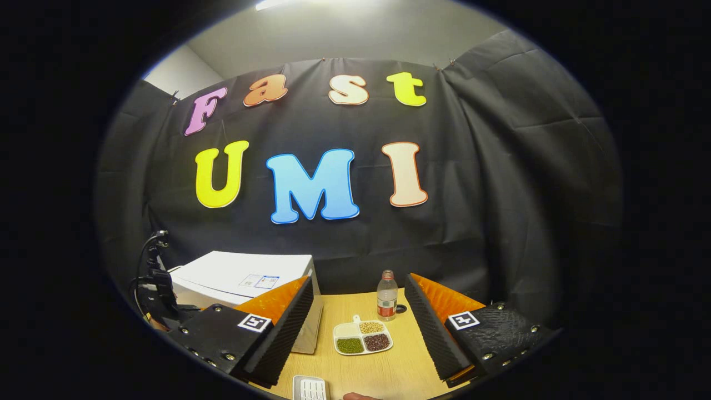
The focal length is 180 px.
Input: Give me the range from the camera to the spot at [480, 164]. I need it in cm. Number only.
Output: 65.3
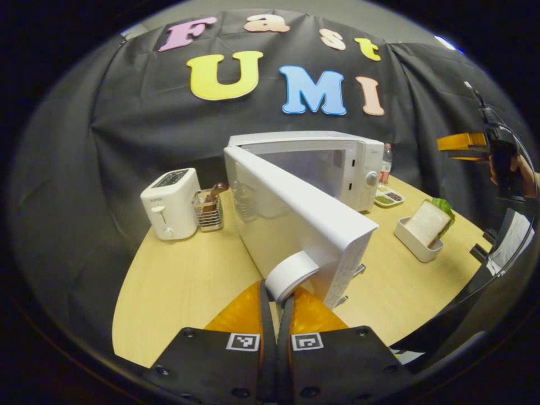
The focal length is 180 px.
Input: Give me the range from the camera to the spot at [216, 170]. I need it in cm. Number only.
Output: 73.8
